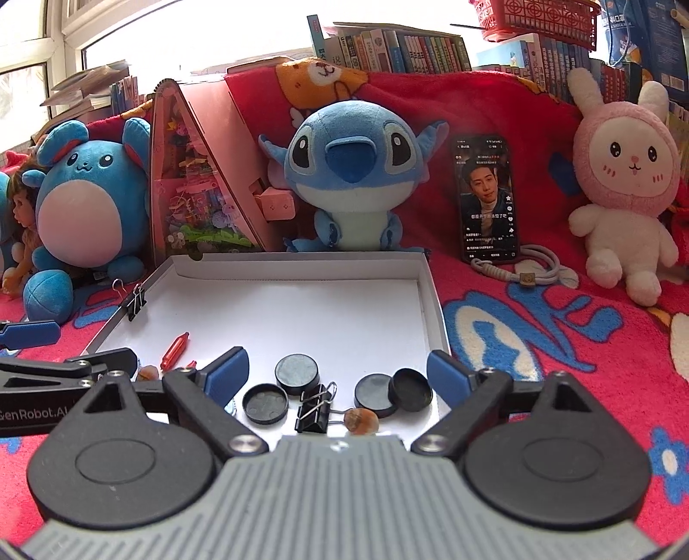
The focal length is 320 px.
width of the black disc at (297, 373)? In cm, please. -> 3.3 cm.
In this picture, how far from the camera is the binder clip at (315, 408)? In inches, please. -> 7.7 in.
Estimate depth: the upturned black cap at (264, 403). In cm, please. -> 21.5 cm.
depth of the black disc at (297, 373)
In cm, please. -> 23.2 cm.
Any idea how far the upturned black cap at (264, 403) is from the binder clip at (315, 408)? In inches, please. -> 1.7 in.
